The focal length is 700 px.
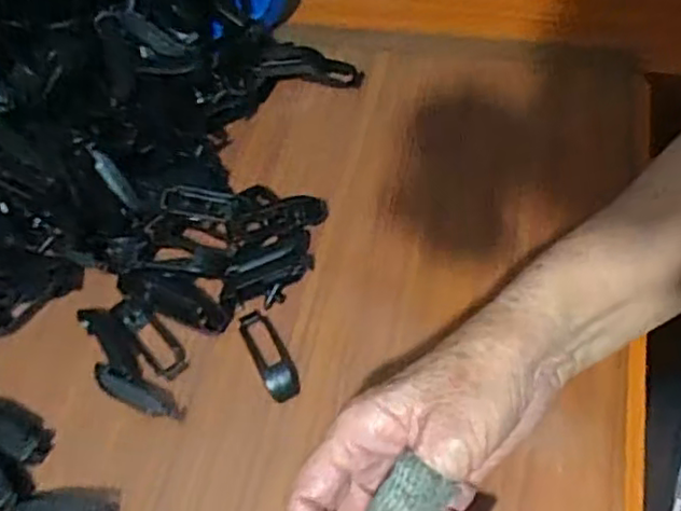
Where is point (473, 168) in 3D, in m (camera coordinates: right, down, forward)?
(0.083, -0.054, 0.436)

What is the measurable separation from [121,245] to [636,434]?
300mm

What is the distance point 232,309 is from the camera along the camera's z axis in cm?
39.9

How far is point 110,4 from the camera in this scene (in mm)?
443

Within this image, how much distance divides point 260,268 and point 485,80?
20.2 centimetres

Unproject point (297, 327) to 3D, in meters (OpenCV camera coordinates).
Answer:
(-0.024, 0.041, 0.397)

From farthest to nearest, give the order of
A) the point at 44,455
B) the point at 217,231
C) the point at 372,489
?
the point at 217,231 > the point at 44,455 > the point at 372,489

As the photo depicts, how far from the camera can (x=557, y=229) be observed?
16.37 inches

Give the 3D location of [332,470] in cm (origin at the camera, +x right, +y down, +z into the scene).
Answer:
(-0.3, 8.6, 27.9)

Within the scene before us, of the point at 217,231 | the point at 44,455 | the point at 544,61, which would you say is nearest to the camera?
the point at 44,455

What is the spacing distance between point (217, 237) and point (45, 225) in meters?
0.103

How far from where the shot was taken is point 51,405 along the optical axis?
0.389 m

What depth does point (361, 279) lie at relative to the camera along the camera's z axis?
0.410 meters

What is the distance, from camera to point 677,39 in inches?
19.81

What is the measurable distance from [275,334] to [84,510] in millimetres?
131

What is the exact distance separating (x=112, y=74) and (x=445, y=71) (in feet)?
0.717

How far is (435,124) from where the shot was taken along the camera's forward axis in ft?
1.481

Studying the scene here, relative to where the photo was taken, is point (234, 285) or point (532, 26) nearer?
point (234, 285)

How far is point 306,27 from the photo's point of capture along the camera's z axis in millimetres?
515

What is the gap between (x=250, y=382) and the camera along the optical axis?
0.381 meters

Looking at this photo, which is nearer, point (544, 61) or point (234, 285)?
point (234, 285)

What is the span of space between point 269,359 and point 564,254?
168 mm

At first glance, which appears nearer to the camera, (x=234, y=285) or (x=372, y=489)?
(x=372, y=489)
